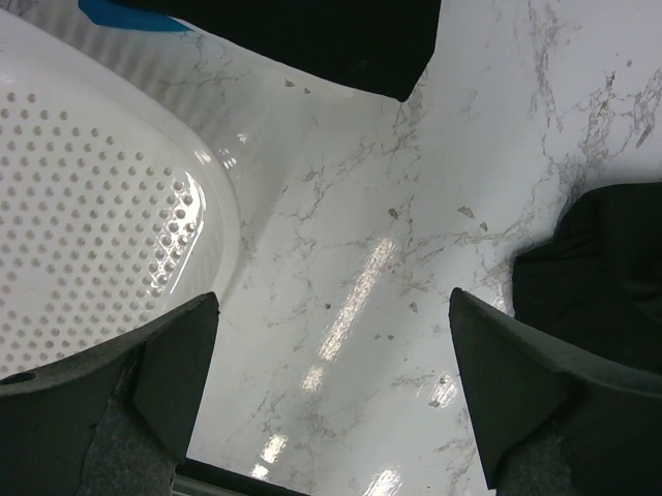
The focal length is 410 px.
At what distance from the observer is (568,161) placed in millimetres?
333

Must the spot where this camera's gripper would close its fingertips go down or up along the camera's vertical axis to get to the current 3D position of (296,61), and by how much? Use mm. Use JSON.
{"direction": "up", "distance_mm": 126}

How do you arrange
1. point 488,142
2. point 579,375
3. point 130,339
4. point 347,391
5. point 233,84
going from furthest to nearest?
point 347,391 → point 488,142 → point 233,84 → point 130,339 → point 579,375

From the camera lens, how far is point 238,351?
13.45 inches

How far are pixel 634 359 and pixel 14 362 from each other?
1.687 ft

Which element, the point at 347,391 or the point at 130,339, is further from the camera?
the point at 347,391

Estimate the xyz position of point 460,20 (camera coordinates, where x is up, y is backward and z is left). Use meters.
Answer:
(0.167, -0.293, -0.090)

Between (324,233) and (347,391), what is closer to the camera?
(324,233)

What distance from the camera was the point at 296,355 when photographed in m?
0.350

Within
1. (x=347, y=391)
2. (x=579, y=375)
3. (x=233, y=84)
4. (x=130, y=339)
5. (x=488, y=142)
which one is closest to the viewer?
(x=579, y=375)

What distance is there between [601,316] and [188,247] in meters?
0.340

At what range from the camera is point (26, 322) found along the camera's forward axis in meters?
0.308

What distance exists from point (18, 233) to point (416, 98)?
308mm

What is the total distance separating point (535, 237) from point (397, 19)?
8.57 inches

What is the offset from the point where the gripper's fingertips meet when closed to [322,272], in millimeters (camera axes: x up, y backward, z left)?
(0, -182, 10)

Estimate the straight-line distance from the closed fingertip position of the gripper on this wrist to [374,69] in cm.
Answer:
15.3

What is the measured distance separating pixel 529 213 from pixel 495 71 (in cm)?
11.8

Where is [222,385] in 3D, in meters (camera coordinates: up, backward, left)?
(-0.118, -0.348, 0.098)

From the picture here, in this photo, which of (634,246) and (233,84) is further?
(634,246)

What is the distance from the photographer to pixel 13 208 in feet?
0.936

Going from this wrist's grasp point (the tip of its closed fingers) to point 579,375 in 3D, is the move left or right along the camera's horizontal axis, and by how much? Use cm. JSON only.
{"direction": "right", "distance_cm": 4.6}

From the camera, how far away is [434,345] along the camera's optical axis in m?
0.364

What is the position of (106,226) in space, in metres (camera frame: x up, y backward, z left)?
(0.017, -0.296, 0.170)

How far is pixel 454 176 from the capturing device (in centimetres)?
32.4

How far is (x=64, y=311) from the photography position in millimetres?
309

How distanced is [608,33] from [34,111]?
0.420m

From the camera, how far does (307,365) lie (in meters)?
0.354
